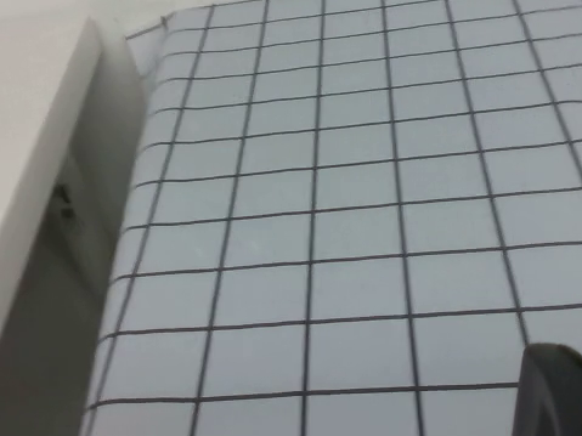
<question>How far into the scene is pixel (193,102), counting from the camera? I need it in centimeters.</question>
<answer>47.6 centimeters, roughly.</answer>
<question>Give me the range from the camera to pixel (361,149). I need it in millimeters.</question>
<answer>I'd say 407 millimeters.</answer>
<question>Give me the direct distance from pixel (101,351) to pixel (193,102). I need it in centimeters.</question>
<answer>Close to 20.0 centimeters.</answer>
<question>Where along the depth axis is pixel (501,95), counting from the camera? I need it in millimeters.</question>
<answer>Somewhere near 425 millimeters.</answer>
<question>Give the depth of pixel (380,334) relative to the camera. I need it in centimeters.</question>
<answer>Pixel (380,334) sits about 30.7 centimeters away.</answer>
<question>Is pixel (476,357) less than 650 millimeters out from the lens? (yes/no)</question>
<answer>Yes</answer>
